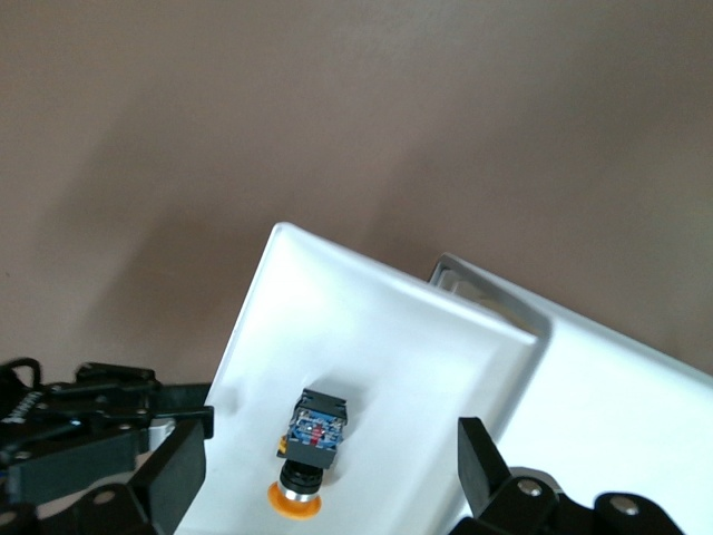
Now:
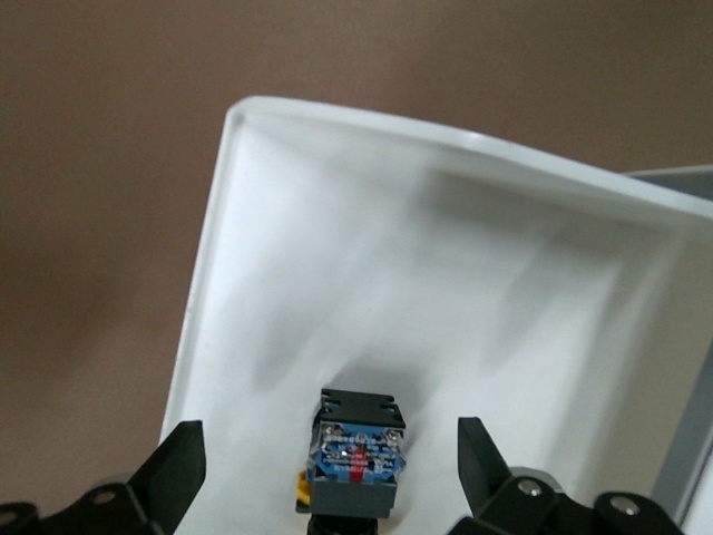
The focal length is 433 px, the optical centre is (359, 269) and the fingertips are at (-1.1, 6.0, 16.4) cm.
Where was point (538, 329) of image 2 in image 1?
[444, 374]
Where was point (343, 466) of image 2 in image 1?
[307, 435]
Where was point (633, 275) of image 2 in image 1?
[506, 352]
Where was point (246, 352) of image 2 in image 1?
[262, 361]
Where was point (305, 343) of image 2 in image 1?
[298, 360]
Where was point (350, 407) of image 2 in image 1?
[318, 402]
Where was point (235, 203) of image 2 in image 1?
[273, 272]
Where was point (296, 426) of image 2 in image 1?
[285, 407]
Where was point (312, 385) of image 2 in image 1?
[298, 385]
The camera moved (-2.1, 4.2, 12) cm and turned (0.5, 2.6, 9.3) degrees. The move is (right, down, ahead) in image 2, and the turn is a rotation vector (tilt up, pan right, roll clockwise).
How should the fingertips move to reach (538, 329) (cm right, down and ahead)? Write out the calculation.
Same point in image 1: (444, 374)
Lens distortion: small
Without the rotation = (444, 374) rotated by (-0.5, -2.6, -9.3) degrees = (440, 364)
Parallax in x = 440 - 538 = -98 px
Pixels from centre = 440 - 359 = 81 px
Depth = (focal length * move right - pixels from centre * move ahead) / parallax = (433 * (-2.1) - 81 * 12) / (-98) = (-909.3 - 972) / (-98) = -1881.3 / (-98) = 19.2 cm
Right of the camera = (x - centre x) * depth / focal length = (538 - 359) * 19.2 / 433 = 7.9 cm
Down from the camera = (y - centre y) * depth / focal length = (329 - 269) * 19.2 / 433 = 2.7 cm
From the fingertips = (right, down, depth) - fingertips = (7.9, 2.7, 19.2) - (-1.1, 6.0, 16.4) = (9.0, -3.3, 2.8) cm
Would the fingertips close on that exact spot? no
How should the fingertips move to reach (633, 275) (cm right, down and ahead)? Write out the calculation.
Same point in image 1: (506, 352)
Lens distortion: small
Without the rotation = (506, 352) rotated by (-0.5, -2.6, -9.3) degrees = (496, 332)
Parallax in x = 496 - 633 = -137 px
Pixels from centre = 496 - 359 = 137 px
Depth = (focal length * move right - pixels from centre * move ahead) / parallax = (433 * (-2.1) - 137 * 12) / (-137) = (-909.3 - 1644) / (-137) = -2553.3 / (-137) = 18.6 cm
Right of the camera = (x - centre x) * depth / focal length = (633 - 359) * 18.6 / 433 = 11.8 cm
Down from the camera = (y - centre y) * depth / focal length = (275 - 269) * 18.6 / 433 = 0.3 cm
From the fingertips = (right, down, depth) - fingertips = (11.8, 0.3, 18.6) - (-1.1, 6.0, 16.4) = (12.9, -5.7, 2.2) cm
Would the fingertips close on that exact spot? no
